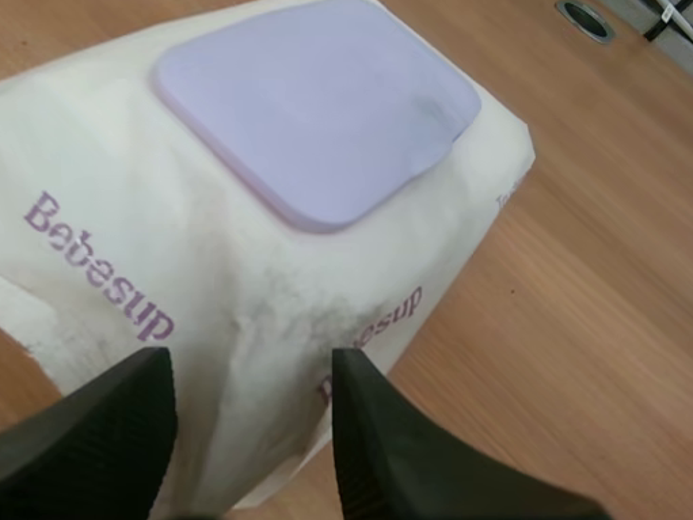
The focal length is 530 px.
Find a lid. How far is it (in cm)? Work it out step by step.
Pixel: (319, 103)
Edge pixels: (243, 19), (406, 182)
Size in the image = √((406 − 243)² + (182 − 19)²) = 231 px
True size ≈ 7.0 cm
Distance = focal length × true size / size in the image = 530 × 7.0 / 231 = 16.1 cm
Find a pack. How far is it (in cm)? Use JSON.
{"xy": [137, 217], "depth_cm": 11.0}
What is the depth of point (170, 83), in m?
0.129
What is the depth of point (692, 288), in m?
0.332
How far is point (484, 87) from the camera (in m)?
0.372
